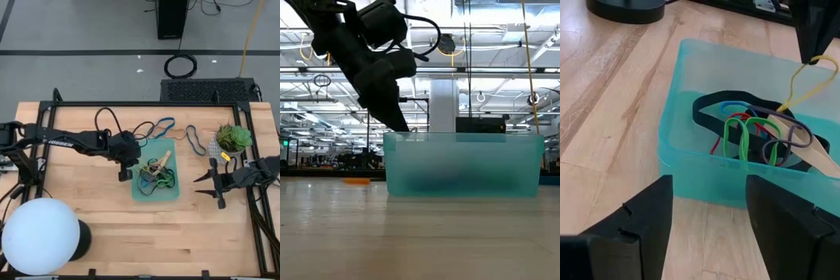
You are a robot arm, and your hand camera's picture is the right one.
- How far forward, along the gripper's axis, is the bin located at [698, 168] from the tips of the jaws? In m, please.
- 0.08 metres
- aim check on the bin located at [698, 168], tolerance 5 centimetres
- yes
